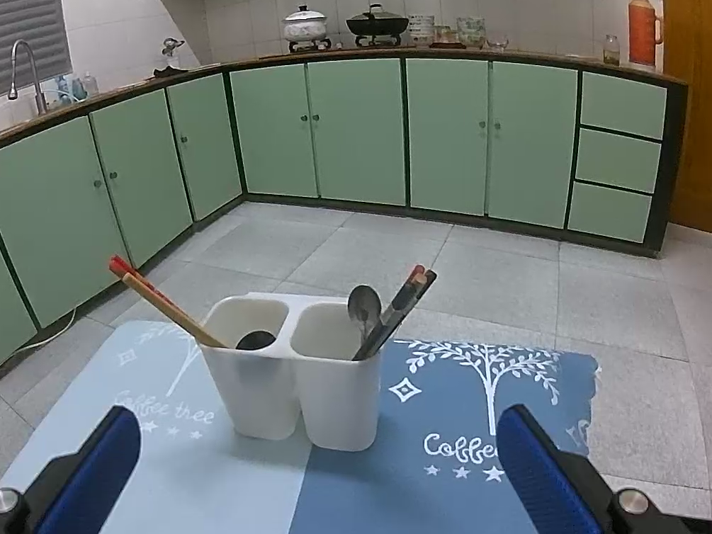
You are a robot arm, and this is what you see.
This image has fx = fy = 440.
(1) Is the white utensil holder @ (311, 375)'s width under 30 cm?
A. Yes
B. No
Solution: A
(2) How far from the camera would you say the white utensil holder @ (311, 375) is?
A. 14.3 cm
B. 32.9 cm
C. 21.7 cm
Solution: B
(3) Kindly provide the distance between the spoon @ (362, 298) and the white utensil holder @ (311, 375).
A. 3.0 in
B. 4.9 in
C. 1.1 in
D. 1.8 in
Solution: A
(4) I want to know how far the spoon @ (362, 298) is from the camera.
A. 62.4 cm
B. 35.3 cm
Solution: B
